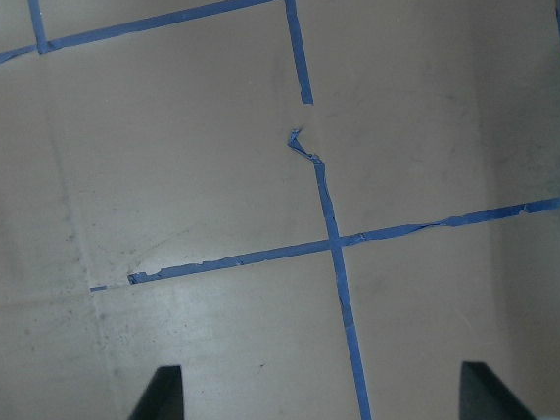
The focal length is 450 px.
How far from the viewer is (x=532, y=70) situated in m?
0.406

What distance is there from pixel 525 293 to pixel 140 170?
15.38 inches

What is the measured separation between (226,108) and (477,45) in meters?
0.238

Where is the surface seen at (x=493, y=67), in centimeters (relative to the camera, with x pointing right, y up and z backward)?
(19.5, 13.1, -40.8)

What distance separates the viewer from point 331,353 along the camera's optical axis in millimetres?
452

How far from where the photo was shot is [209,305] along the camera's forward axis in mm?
457

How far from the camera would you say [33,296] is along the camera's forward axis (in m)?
0.472

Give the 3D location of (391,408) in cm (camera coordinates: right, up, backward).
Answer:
(11.1, -19.9, -45.3)

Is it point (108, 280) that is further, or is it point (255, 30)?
point (108, 280)

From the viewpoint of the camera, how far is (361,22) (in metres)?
0.413

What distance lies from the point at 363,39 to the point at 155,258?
292 mm

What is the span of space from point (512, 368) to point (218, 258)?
30.7 centimetres

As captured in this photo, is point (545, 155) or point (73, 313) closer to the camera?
point (545, 155)

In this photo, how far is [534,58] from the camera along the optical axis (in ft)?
1.327

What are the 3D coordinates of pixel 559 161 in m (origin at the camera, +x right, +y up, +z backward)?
(0.259, 0.045, -0.413)

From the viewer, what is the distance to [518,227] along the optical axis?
0.423m

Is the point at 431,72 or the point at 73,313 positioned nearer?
the point at 431,72

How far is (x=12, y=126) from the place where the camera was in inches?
17.84

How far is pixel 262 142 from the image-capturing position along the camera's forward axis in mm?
434

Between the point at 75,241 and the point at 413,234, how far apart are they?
0.335 meters

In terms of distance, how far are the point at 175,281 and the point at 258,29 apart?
25.7 centimetres
